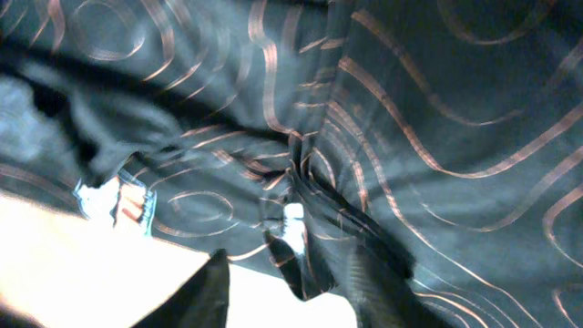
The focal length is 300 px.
1. Answer this for the image: the surface at (223, 304) closer to the camera than the surface at (344, 41)? (Y/N)
Y
2. For the log: distance between the surface at (519, 35) and the surface at (223, 304) (mm)? No need to be exact. Don't use digits.
one hundred thirty-three millimetres
3. Which is the more distant of the surface at (284, 97) and the surface at (460, 23)?
the surface at (284, 97)
4. Say the depth of the surface at (176, 301). Use mm. No need to be exact. Don't use digits.
sixty-two millimetres
5. How much distance separates the camera from the surface at (519, 35) (mm)? No need to be exact. Don't use digits.
one hundred four millimetres
6. From this vantage point, how far off is the surface at (417, 146) (mm)? No need to be exact. Don't use digits.
one hundred twenty-four millimetres
7. If I drew a straight line from the surface at (176, 301) to the surface at (460, 23), how long would it be (mm)? No need to be exact. Don't use digits.
one hundred twenty-seven millimetres
